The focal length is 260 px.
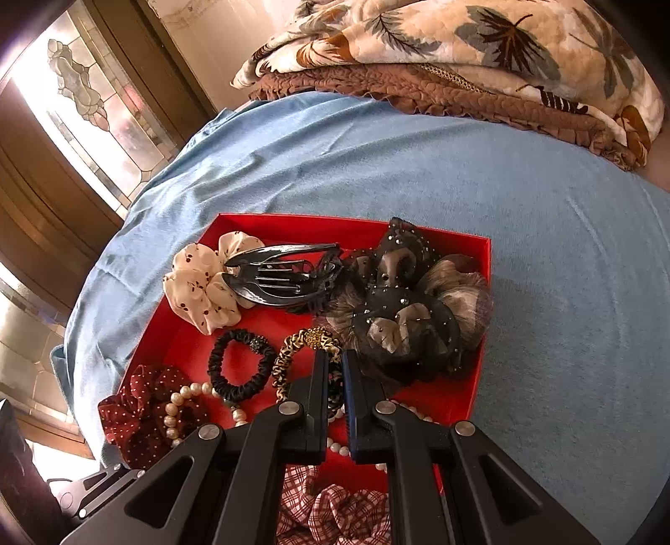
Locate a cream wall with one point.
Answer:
(218, 37)

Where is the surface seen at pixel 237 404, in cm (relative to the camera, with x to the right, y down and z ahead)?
(-6.2, 7.7, 15.2)

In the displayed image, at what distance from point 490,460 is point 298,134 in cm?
41.1

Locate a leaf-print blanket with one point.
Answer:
(481,42)

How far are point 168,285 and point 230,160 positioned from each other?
0.315m

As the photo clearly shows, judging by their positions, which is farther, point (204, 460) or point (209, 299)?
point (209, 299)

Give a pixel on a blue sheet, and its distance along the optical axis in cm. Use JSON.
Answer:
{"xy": [418, 176], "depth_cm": 22.8}

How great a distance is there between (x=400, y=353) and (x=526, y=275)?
0.127m

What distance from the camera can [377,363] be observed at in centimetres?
11.3

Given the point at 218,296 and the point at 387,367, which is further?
the point at 218,296

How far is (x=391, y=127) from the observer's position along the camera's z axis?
0.297 metres

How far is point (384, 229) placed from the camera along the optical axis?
0.166 m

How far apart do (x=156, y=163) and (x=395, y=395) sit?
1.068 meters

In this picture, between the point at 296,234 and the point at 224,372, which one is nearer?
the point at 224,372

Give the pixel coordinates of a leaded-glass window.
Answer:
[92, 105]

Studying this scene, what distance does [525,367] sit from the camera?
121 millimetres

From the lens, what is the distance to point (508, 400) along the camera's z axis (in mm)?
115

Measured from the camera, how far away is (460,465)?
0.052 m

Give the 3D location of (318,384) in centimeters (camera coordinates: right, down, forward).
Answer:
(-0.5, 3.6, 9.3)

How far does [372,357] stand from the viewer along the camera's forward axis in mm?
113

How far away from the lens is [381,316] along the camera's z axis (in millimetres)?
114
